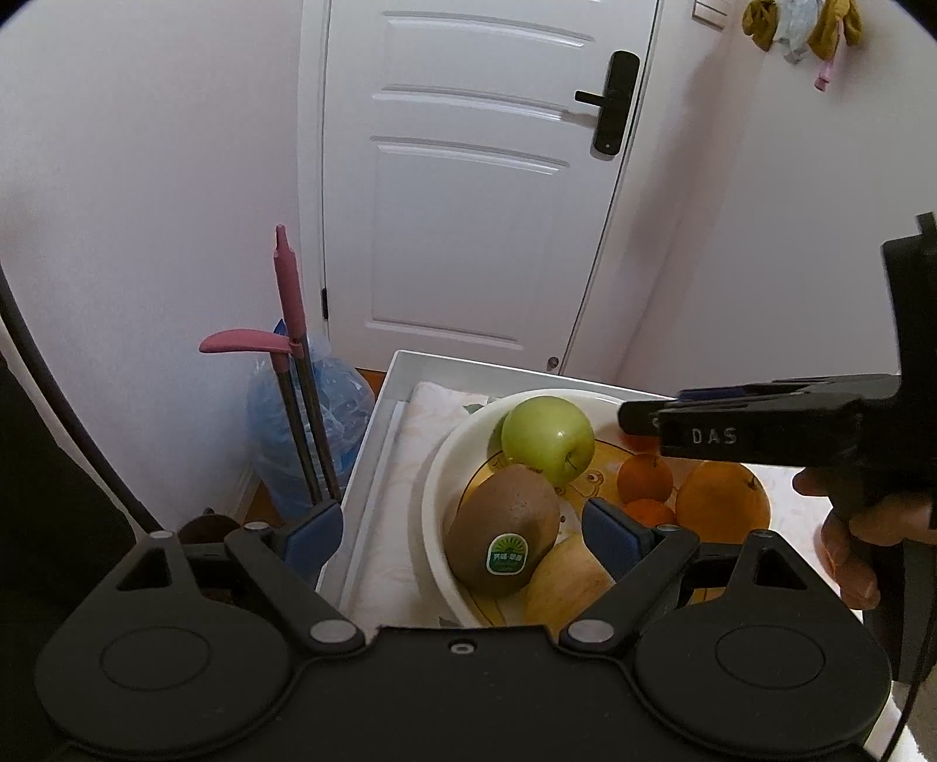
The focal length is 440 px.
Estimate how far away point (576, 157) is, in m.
0.911
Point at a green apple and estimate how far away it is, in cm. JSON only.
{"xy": [548, 435], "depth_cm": 23.5}
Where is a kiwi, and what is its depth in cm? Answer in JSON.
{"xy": [505, 527], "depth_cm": 18.8}
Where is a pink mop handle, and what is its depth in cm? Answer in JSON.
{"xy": [284, 258], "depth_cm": 34.3}
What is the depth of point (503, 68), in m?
0.778
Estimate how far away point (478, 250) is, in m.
1.120
